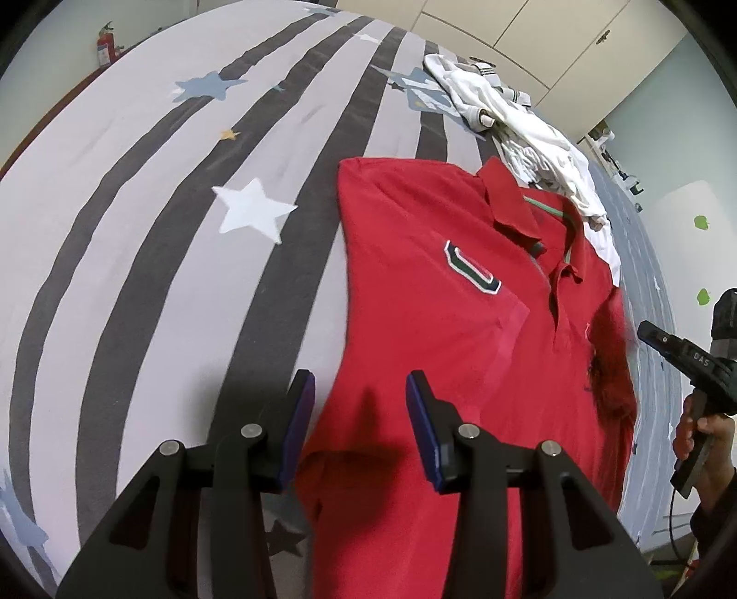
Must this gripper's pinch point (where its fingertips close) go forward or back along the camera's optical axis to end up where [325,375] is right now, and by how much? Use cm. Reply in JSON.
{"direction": "forward", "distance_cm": 4.0}

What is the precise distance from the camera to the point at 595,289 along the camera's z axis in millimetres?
326

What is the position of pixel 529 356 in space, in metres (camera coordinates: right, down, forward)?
(0.157, 0.054, 0.225)

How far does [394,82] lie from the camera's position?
0.34m

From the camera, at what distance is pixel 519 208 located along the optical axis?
0.27 metres

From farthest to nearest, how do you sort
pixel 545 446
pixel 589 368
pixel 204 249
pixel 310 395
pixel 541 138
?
pixel 541 138 > pixel 589 368 > pixel 204 249 > pixel 310 395 > pixel 545 446

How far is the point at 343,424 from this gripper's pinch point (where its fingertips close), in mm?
50

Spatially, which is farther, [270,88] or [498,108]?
[498,108]

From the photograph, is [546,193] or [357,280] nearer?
[357,280]

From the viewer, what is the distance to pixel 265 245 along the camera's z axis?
0.614ft

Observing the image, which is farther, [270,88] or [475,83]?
[475,83]

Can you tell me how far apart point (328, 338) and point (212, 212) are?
127 millimetres

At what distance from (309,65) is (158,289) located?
368mm

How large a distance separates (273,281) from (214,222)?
66 millimetres

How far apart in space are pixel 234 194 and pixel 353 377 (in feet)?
0.53

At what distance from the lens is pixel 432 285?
0.693 feet

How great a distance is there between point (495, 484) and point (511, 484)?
0.02 metres

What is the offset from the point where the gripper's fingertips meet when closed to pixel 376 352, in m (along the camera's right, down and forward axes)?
(0.011, 0.000, 0.050)

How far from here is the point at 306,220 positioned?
20.5 centimetres

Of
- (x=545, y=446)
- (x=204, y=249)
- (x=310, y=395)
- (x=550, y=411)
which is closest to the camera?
(x=545, y=446)

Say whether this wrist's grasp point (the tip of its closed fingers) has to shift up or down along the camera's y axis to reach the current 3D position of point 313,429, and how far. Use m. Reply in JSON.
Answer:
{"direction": "down", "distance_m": 0.043}

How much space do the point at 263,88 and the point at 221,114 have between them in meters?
0.07

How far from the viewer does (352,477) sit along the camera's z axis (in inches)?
5.79

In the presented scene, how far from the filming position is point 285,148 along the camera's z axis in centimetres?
22.5

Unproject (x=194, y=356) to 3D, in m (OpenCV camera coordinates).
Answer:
(-0.101, 0.035, 0.147)

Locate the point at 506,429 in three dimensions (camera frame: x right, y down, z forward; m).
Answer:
(0.120, 0.108, 0.191)

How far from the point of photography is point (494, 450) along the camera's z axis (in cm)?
6.5
